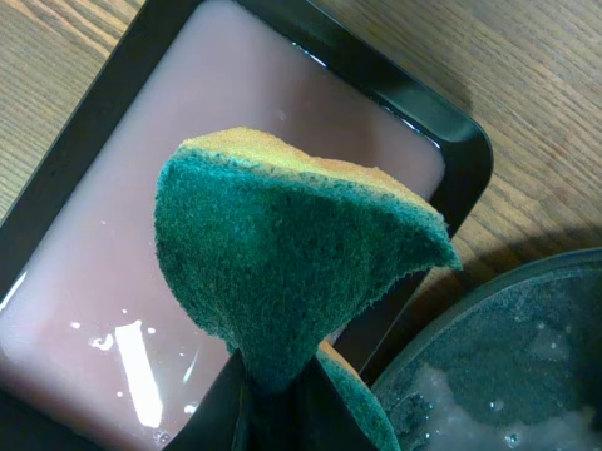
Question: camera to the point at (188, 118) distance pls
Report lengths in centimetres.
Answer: 22.6 cm

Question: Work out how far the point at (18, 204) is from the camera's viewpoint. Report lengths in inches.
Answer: 7.2 in

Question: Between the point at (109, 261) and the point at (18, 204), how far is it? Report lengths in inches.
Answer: 2.2 in

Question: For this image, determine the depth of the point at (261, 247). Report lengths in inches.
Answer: 3.0 in

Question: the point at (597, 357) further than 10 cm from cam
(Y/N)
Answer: Y

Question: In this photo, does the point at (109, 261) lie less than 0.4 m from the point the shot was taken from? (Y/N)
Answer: Y

